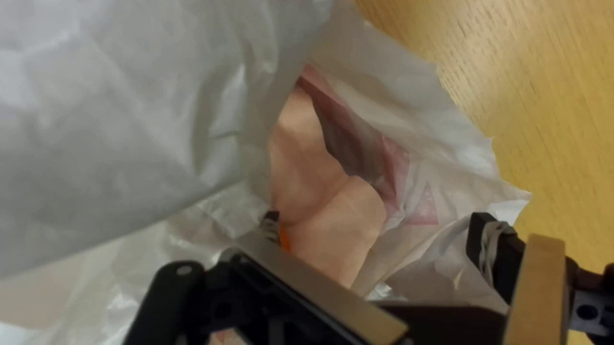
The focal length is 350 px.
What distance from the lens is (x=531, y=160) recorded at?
27.3 centimetres

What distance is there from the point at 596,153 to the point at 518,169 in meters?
0.06

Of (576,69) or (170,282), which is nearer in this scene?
(170,282)

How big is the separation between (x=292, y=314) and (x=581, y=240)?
313mm

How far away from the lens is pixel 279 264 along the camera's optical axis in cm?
10.3

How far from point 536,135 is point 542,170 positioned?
0.03 metres

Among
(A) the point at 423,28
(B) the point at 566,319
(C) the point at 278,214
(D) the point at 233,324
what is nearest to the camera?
(B) the point at 566,319

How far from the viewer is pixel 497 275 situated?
0.14m

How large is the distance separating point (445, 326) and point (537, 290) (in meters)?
0.03

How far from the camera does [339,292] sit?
0.284ft

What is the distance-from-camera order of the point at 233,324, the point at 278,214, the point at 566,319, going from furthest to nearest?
the point at 278,214
the point at 233,324
the point at 566,319

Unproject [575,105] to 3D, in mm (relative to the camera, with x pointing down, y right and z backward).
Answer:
(-50, 193, -254)

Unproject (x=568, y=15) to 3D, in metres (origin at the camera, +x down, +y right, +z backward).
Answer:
(-0.105, 0.171, -0.232)

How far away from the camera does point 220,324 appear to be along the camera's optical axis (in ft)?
0.36

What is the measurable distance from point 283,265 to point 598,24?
270mm

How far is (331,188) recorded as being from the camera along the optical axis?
0.755ft

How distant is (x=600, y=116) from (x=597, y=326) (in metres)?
0.21

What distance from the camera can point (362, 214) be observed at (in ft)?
0.74

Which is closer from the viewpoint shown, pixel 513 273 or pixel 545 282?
pixel 545 282

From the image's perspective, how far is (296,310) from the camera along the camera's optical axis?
87 millimetres

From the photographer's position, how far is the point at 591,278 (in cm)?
11.6

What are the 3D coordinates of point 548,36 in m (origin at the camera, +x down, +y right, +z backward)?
(-0.093, 0.162, -0.238)

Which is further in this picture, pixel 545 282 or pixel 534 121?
pixel 534 121
